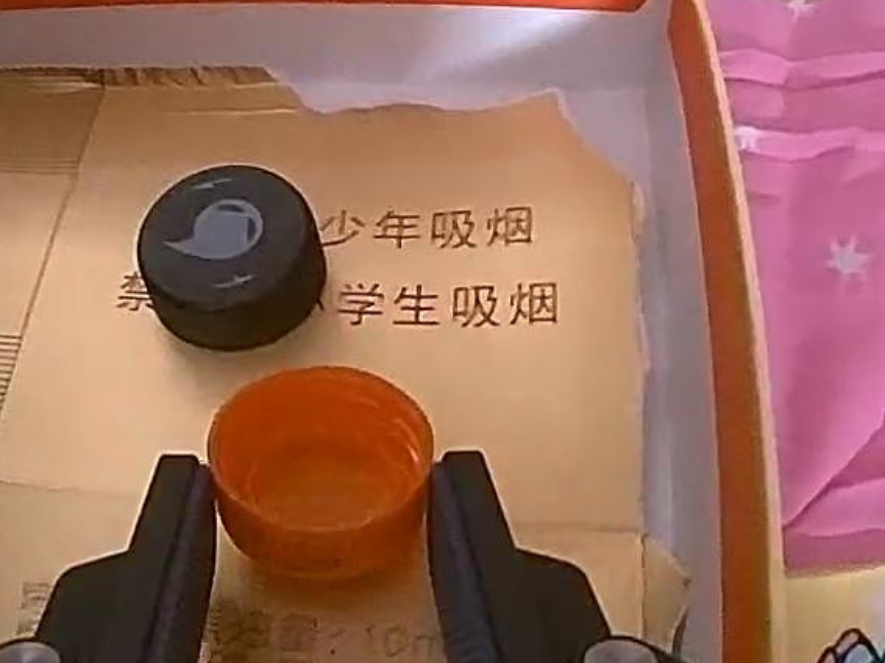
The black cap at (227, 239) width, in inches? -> Around 1.1 in
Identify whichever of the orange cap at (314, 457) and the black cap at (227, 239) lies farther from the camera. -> The black cap
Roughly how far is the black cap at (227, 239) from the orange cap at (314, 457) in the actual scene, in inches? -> Around 1.5 in
